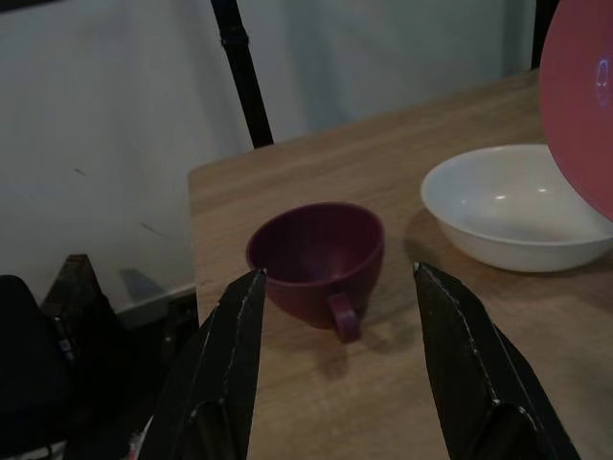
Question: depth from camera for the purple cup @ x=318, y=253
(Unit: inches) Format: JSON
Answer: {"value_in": 12.0}

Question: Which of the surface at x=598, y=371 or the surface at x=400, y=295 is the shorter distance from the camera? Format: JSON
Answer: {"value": "surface at x=598, y=371"}

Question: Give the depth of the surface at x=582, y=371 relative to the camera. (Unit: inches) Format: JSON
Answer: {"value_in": 8.4}

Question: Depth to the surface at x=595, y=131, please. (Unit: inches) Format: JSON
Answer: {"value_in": 9.6}

